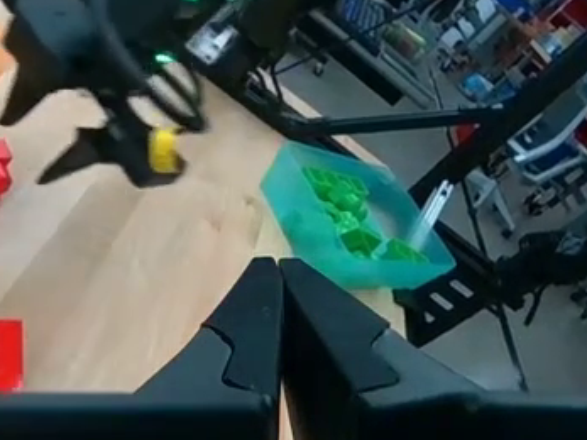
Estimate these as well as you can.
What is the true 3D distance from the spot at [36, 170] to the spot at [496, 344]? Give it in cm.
296.2 cm

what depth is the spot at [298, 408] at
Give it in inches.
3.5 in

